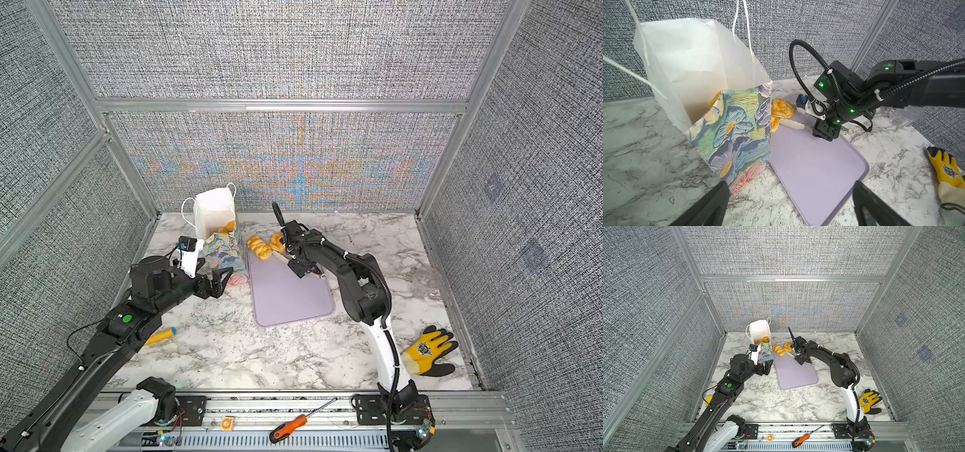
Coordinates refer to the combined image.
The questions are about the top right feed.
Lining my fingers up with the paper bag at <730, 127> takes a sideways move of 0.07 m to the left.
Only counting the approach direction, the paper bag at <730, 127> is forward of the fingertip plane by 0.08 m.
